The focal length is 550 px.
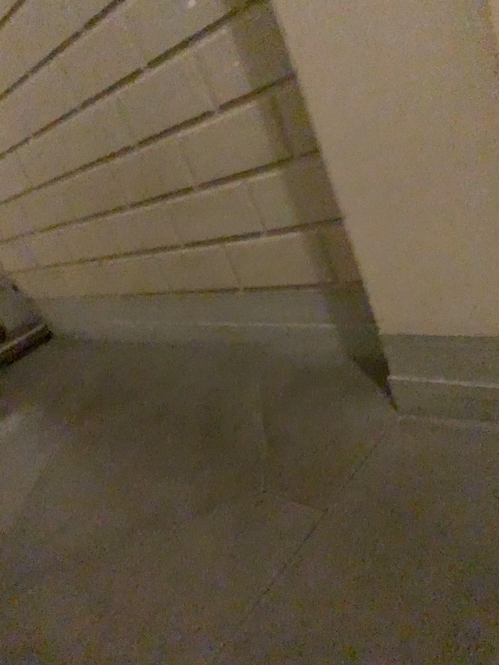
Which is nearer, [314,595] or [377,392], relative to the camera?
[314,595]

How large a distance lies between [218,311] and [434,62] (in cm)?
194

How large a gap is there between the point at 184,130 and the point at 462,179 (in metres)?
1.44

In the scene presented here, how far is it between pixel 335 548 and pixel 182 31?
197 centimetres

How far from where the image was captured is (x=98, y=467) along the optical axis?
8.41ft

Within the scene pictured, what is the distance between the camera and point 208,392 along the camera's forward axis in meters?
2.83

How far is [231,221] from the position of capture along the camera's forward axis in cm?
263

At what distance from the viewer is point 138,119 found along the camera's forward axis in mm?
2648

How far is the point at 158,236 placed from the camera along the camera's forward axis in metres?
3.07

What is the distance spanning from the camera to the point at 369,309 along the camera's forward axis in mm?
1956

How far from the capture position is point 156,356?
3.57 m

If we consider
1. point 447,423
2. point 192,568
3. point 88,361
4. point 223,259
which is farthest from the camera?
point 88,361

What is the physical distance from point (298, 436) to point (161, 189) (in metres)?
1.47

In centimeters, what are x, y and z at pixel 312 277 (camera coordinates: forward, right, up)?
(248, 29, 21)

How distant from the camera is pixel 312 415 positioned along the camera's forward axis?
226 cm

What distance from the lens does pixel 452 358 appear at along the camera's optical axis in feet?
5.76

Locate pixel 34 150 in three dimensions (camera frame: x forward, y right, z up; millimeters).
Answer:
(3455, -1342, 1095)

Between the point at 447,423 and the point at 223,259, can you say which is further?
the point at 223,259

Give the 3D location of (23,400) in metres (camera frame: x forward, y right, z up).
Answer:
(3.80, -1.55, -0.51)

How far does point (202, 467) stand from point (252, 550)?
0.57m

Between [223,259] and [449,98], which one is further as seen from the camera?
[223,259]

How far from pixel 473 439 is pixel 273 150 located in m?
1.32

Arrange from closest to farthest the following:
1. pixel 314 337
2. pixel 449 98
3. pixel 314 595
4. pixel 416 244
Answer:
pixel 449 98 < pixel 314 595 < pixel 416 244 < pixel 314 337
